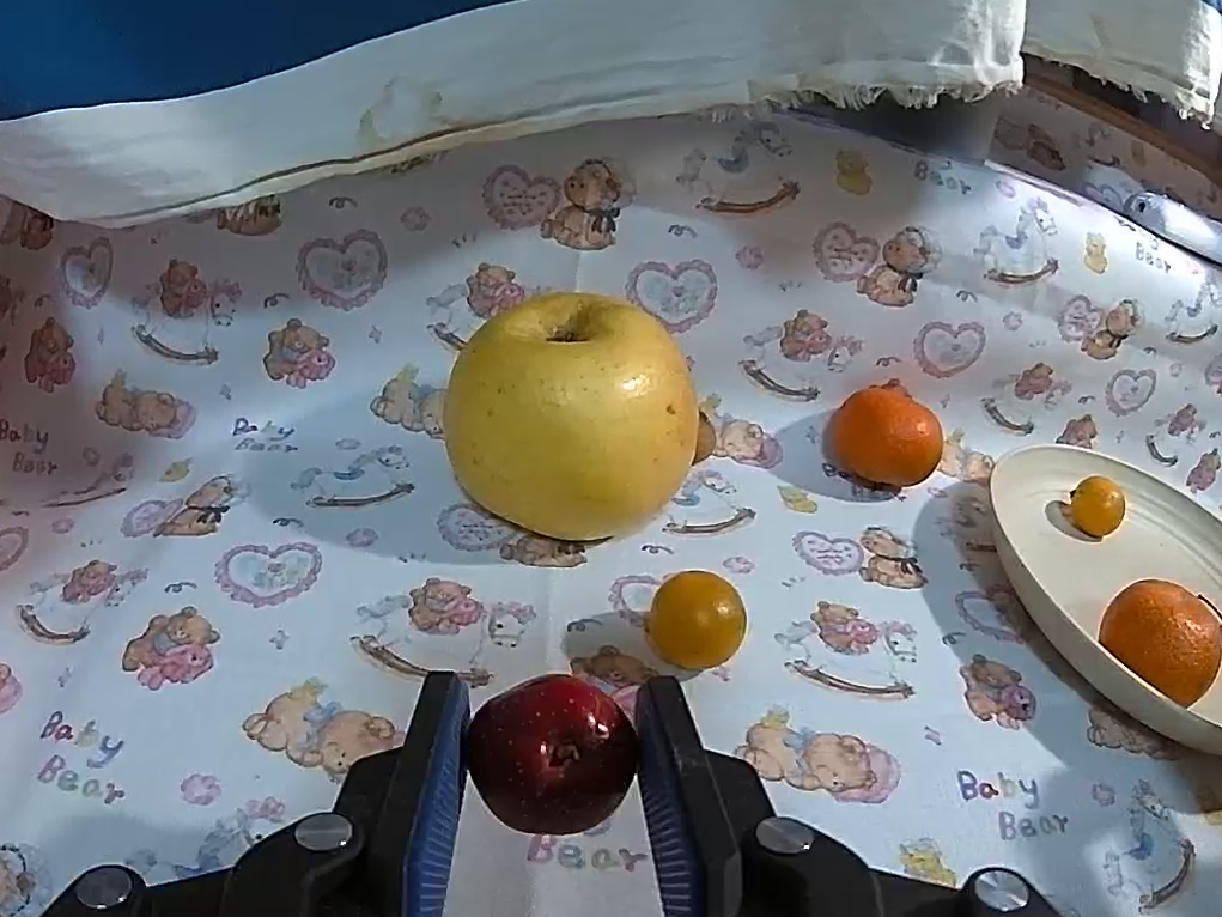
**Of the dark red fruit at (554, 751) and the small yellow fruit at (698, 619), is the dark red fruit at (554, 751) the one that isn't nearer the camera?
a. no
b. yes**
a

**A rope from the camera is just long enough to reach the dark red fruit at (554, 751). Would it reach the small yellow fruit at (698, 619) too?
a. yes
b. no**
b

